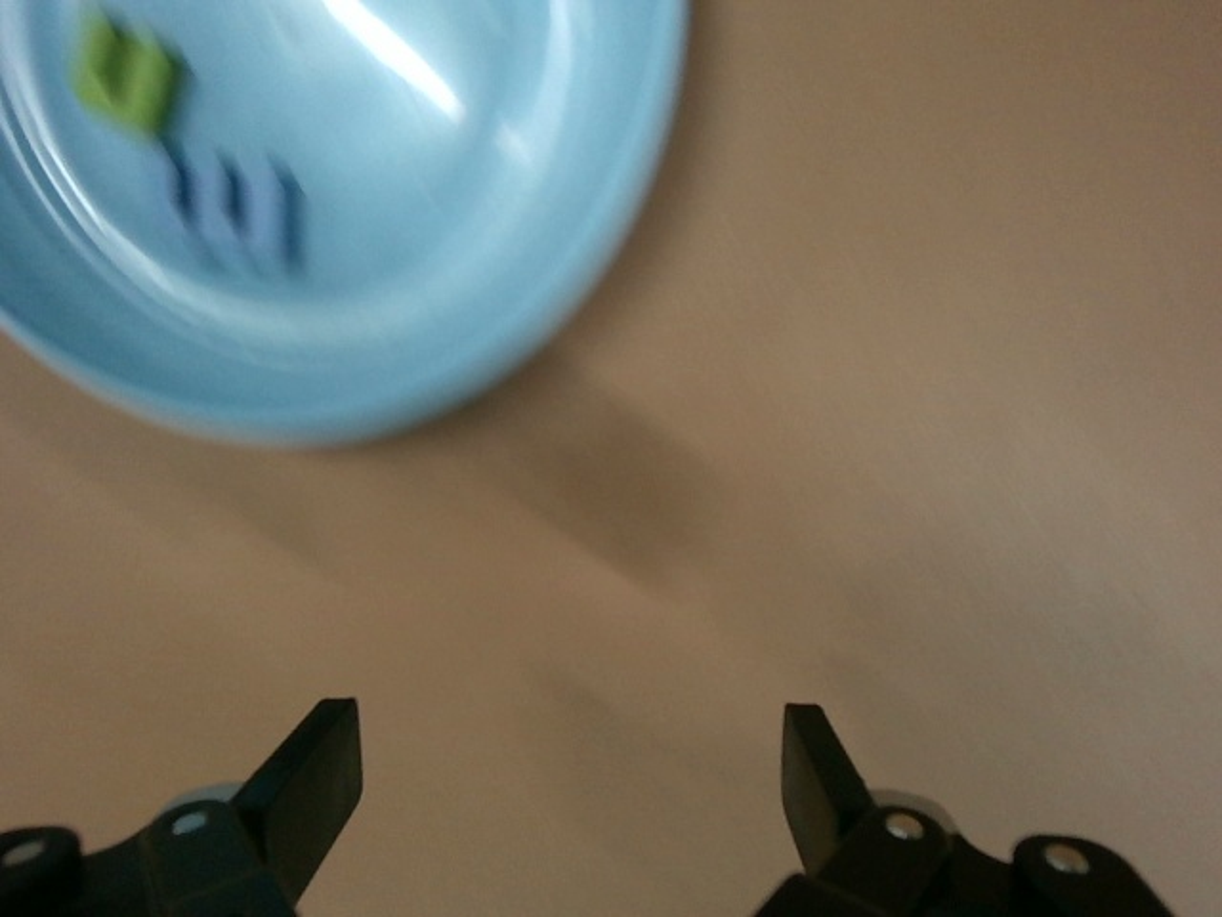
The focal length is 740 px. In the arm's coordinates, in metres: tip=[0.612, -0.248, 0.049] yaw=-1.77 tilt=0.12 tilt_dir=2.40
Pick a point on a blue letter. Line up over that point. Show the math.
Blue letter: at (239, 207)
Spot straight below the gripper: (593, 642)
Gap right in the picture: about -0.088 m
Gap up in the picture: about 0.124 m
Picture right, in the arm's axes = (cos(yaw), sin(yaw)) = (cos(-1.77), sin(-1.77)) = (-0.198, -0.980)
Picture up, in the arm's axes = (-sin(yaw), cos(yaw)) = (0.980, -0.198)
Move = gap right * picture right + gap up * picture up = -0.088 * (-0.198, -0.980) + 0.124 * (0.980, -0.198) = (0.139, 0.062) m
Target = tip + move = (0.612, -0.248) + (0.139, 0.062) = (0.751, -0.186) m
Distance to move = sqrt(0.139^2 + 0.062^2) = 0.152 m
Lined up before the move (within 0.02 m)? 0.152 >= 0.02, so no
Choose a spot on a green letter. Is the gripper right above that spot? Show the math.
Green letter: at (125, 67)
Spot straight below the gripper: (593, 642)
Gap right in the picture: about -0.112 m
Gap up in the picture: about 0.158 m
Picture right, in the arm's axes = (cos(yaw), sin(yaw)) = (cos(-1.77), sin(-1.77)) = (-0.198, -0.980)
Picture up, in the arm's axes = (-sin(yaw), cos(yaw)) = (0.980, -0.198)
Move = gap right * picture right + gap up * picture up = -0.112 * (-0.198, -0.980) + 0.158 * (0.980, -0.198) = (0.177, 0.078) m
Target = tip + move = (0.612, -0.248) + (0.177, 0.078) = (0.789, -0.170) m
Distance to move = sqrt(0.177^2 + 0.078^2) = 0.193 m
Lined up (within 0.02 m)? 0.193 >= 0.02, so no
